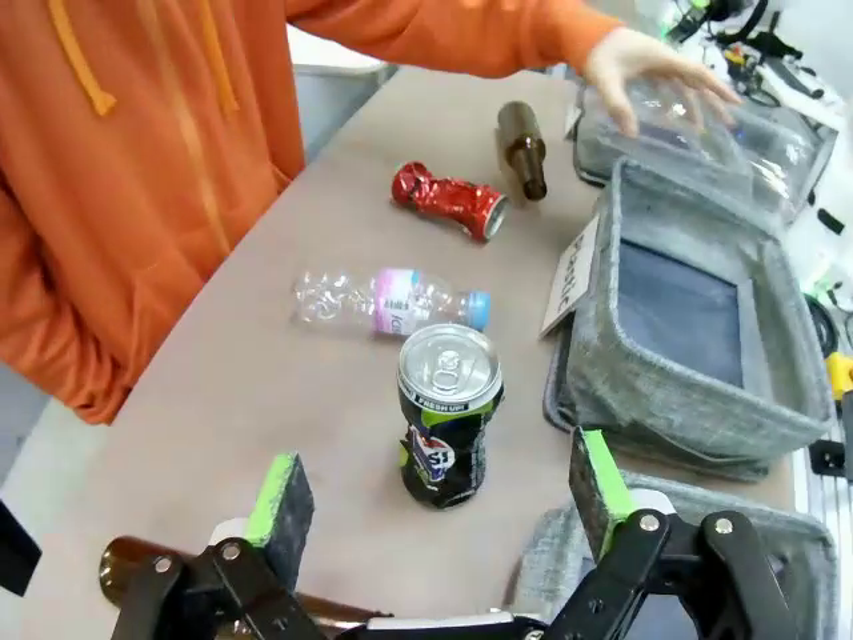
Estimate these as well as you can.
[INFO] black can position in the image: [448, 432]
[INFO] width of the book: Not visible
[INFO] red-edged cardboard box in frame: No
